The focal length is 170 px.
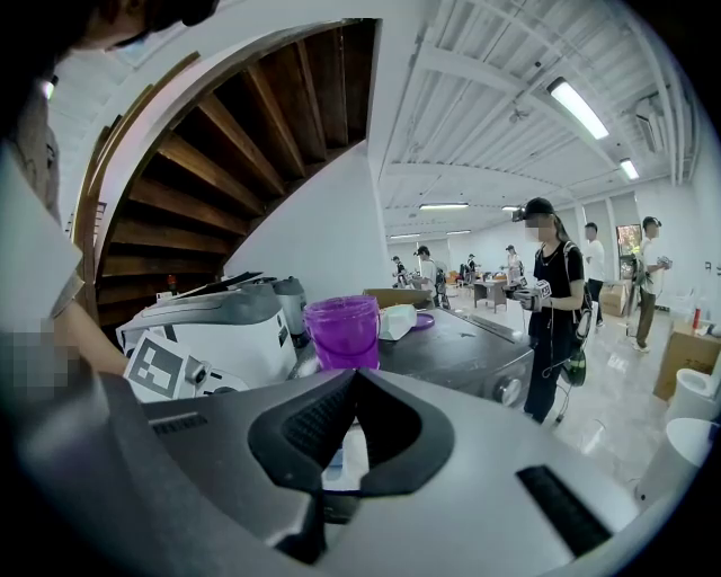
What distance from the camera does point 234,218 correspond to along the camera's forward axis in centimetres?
130.7

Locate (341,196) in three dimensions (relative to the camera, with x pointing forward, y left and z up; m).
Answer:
(1.598, 0.197, 0.898)

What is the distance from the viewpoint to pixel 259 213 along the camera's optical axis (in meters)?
1.43

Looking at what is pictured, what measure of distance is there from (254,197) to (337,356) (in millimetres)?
1639

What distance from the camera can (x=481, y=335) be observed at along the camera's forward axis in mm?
432

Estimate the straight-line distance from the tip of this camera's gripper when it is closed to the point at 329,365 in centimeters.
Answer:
26.3

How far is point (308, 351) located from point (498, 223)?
210.17 inches

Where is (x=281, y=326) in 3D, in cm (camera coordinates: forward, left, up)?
(66.7, 33.9, -17.3)

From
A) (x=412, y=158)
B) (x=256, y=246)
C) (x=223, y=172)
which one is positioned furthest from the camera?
(x=412, y=158)

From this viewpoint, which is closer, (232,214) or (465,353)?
(465,353)

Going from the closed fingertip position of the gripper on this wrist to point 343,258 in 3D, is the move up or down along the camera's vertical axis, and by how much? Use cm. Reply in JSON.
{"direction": "up", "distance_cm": 31.9}

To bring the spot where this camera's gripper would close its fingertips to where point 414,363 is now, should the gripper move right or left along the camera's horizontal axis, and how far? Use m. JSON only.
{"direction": "right", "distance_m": 0.130}

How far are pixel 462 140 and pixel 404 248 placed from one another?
2.71 metres

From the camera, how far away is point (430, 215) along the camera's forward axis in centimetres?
402.0

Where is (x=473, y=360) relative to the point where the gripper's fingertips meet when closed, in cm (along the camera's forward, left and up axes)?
(22.0, -26.2, -11.7)

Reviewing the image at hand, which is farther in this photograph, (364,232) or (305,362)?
(364,232)

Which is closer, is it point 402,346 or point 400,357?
point 400,357

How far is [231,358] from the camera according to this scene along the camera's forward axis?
409mm

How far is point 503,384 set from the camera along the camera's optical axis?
0.877 feet

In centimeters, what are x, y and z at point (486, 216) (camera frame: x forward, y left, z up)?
(390.2, -346.0, 189.8)

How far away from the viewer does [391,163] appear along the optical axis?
215.4 centimetres

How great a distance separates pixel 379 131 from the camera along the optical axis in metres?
1.27

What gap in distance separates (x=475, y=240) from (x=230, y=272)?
5292 millimetres

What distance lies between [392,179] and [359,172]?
1.32 m

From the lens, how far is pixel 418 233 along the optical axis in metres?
3.92

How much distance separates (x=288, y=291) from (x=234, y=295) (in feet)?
2.27

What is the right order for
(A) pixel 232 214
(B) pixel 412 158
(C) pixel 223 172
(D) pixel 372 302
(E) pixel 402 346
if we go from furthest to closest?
(B) pixel 412 158 → (A) pixel 232 214 → (C) pixel 223 172 → (E) pixel 402 346 → (D) pixel 372 302
